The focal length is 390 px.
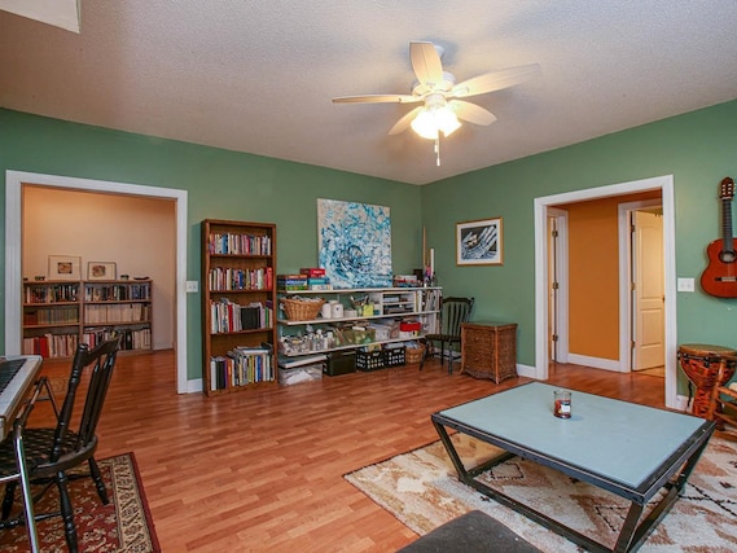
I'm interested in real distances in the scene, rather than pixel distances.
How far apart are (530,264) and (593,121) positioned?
1607 mm

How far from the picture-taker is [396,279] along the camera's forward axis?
530 cm

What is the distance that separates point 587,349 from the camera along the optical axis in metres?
5.01

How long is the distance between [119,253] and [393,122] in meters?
5.08

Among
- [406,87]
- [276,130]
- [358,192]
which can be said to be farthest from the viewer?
[358,192]

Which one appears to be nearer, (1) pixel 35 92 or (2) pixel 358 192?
(1) pixel 35 92

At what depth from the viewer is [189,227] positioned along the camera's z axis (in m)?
4.05

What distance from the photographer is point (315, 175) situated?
483 cm

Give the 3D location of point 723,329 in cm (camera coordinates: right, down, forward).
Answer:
(287, 43, 301)

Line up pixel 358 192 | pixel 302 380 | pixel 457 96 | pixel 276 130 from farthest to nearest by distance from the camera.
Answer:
pixel 358 192, pixel 302 380, pixel 276 130, pixel 457 96

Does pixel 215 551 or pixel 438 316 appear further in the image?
pixel 438 316

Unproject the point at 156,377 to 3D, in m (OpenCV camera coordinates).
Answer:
(-2.47, 1.18, 4.65)

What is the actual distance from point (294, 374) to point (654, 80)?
160 inches

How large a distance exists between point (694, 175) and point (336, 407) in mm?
3629

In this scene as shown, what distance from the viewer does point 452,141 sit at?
154 inches

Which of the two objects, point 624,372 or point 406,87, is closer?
point 406,87

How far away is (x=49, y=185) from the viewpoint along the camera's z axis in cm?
346

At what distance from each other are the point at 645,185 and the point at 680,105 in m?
0.68

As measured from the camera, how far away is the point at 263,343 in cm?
434

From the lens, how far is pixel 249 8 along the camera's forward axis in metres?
2.00

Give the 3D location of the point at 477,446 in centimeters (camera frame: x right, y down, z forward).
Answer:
(74, 114, 258)

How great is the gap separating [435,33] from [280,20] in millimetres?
847

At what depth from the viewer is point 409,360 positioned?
5.07 meters
